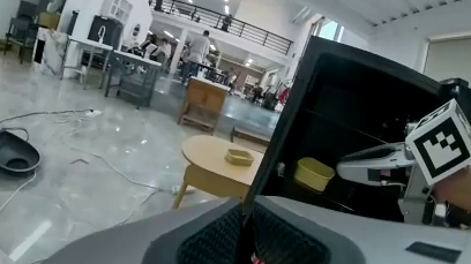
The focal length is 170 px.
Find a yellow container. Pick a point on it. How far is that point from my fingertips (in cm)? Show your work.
Where the fingertips would meet: at (261, 192), depth: about 11.0 cm
Yellow container: at (309, 178), depth: about 47.4 cm
Ahead = object depth - fingertip depth = 47.4 - 11.0 = 36.4 cm
Right of the fingertips: about 16.6 cm
Down from the fingertips: about 13.8 cm
Distance = sqrt(ahead^2 + right^2 + down^2) = sqrt(36.4^2 + 16.6^2 + 13.8^2) = 42.3 cm
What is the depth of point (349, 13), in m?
2.70
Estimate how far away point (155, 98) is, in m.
2.87
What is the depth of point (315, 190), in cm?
47.4
